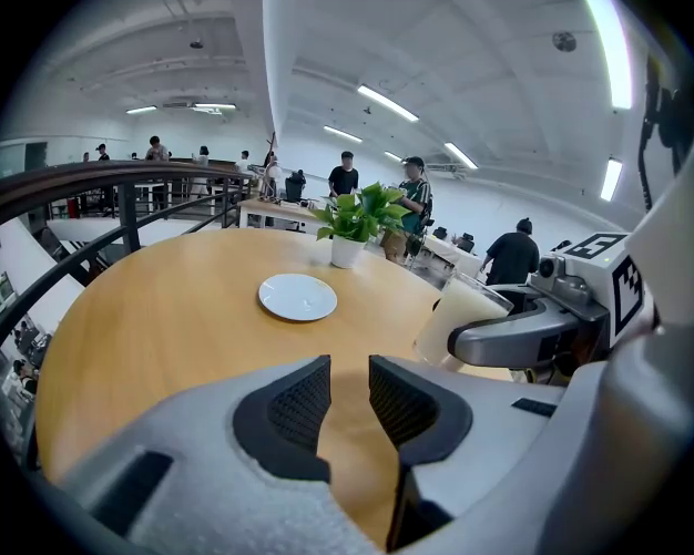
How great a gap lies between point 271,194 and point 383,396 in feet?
9.32

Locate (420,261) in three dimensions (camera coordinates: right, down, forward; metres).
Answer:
(1.941, -0.408, 4.185)

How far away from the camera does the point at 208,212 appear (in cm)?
248.8

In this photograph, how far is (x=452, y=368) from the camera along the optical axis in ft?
0.37

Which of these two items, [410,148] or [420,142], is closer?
[420,142]

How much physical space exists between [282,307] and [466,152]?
20.024 feet

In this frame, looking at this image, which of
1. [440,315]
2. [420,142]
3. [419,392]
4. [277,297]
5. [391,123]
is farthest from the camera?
[420,142]

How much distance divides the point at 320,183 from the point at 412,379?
6.09 metres

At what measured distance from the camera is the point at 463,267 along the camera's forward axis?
248.8 centimetres

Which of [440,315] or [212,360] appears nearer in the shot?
[440,315]

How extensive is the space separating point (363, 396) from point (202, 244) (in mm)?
560

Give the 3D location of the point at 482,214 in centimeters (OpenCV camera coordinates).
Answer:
(402.7, -187.6, 398.0)

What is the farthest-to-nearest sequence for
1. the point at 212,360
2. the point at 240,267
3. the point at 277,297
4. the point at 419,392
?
the point at 240,267
the point at 277,297
the point at 212,360
the point at 419,392

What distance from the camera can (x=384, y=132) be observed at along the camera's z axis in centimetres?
412.0

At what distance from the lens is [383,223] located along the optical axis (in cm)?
49.5

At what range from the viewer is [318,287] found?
14.67 inches

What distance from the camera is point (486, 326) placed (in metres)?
0.09

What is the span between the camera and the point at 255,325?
0.24m

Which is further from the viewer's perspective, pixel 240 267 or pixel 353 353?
pixel 240 267

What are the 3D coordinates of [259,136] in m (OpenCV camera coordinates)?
(-2.695, -4.333, 3.907)

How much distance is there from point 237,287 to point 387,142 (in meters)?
6.55

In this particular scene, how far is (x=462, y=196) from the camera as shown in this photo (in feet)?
14.51

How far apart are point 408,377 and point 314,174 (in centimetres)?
610.6
